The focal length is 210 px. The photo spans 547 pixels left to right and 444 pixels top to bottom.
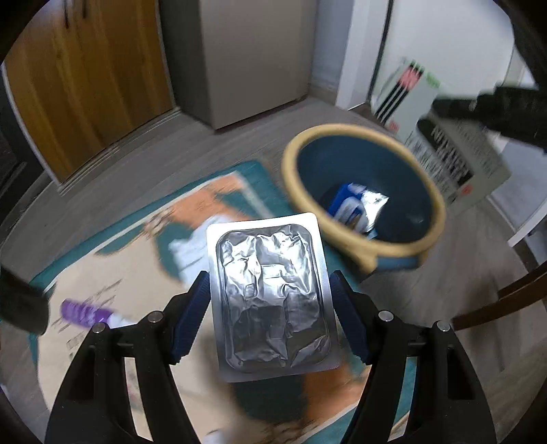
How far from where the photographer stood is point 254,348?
9.6cm

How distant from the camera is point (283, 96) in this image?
0.823m

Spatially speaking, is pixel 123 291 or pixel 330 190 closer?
pixel 123 291

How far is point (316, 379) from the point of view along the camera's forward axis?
155mm

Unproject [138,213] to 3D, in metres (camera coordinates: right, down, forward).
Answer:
(-0.186, -0.015, 0.254)

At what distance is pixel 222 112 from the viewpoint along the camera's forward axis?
0.670 m

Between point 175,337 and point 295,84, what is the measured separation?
1029 millimetres

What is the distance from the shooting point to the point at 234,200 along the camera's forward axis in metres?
0.265

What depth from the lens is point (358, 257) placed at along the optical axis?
20.5 cm

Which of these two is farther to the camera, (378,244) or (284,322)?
(378,244)

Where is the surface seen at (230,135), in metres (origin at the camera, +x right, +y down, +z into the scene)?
(-0.152, -0.338, 0.745)

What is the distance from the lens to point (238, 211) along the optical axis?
0.256 m

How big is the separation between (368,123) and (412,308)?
847 mm

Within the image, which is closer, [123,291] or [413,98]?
[413,98]

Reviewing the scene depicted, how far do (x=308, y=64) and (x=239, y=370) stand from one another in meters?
1.092

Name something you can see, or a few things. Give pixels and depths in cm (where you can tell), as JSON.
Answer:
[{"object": "chair leg", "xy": [506, 301]}, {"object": "silver foil blister pack", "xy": [270, 307], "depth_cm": 10.4}, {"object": "blue-and-white packet", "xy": [356, 205], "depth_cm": 40.1}]

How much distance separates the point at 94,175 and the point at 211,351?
0.862 meters

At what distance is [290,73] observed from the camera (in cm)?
74.6
